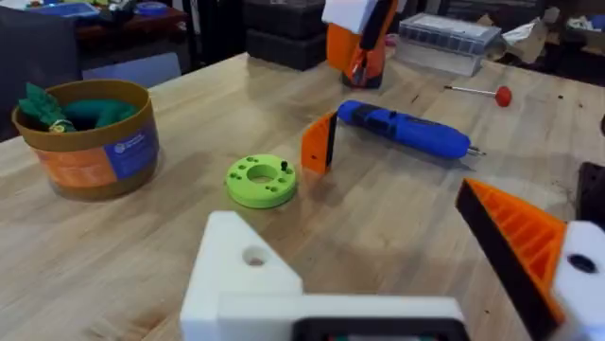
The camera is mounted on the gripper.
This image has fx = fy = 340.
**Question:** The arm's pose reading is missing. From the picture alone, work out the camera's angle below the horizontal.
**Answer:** ~37°

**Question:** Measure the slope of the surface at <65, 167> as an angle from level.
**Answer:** ~86°

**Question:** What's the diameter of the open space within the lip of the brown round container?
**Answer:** ~5.1 in

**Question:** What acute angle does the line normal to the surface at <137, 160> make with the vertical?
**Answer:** ~83°

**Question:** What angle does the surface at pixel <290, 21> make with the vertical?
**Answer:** ~4°

